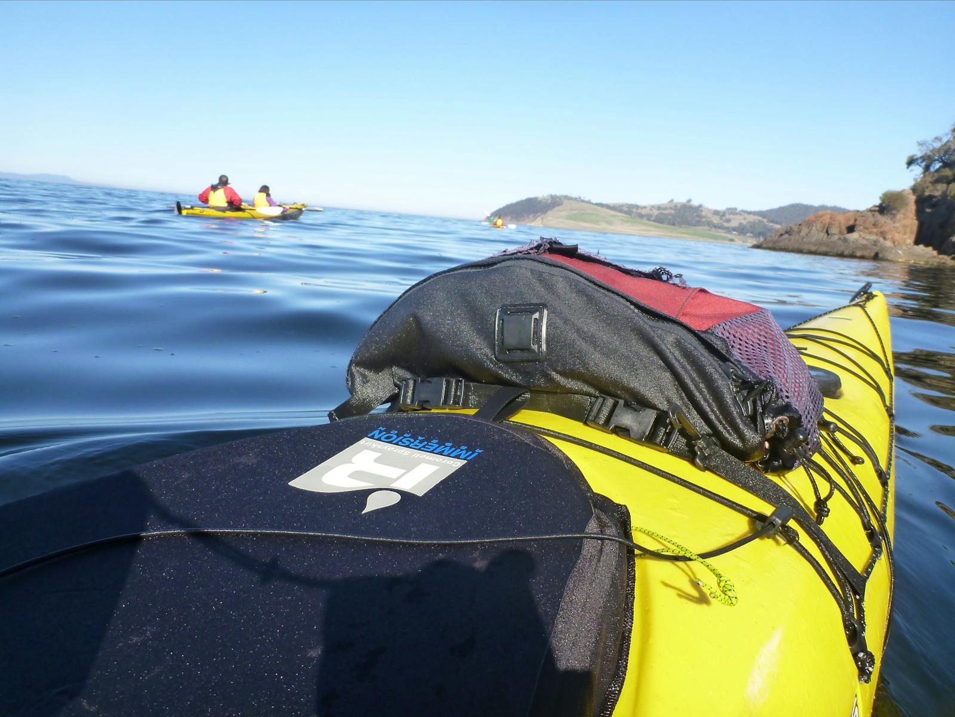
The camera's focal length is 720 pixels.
Input: Distance of the black plastic clip at (631, 422) from the lens, in mm? No need to be exact.
Output: 637
Input: Determine whether the yellow rope loop at (677, 549) or the red fabric panel at (665, 296) is closer to the camera.
Output: yellow rope loop
Input: So how far away from us is the point at (579, 383) in this picture, in mm? No need to be exact.
Output: 665
Input: How far is the point at (388, 601) from where the picture was taken, in mm? No need to be exact.
Output: 382
Input: Which is closer to where the photo was taken from, the point at (507, 600) or the point at (370, 395)?
Output: point at (507, 600)
Input: Distance between the red fabric panel at (665, 296) and the black plastic clip at (631, 422) please
Answer in mm. No need to be exact.
Output: 137
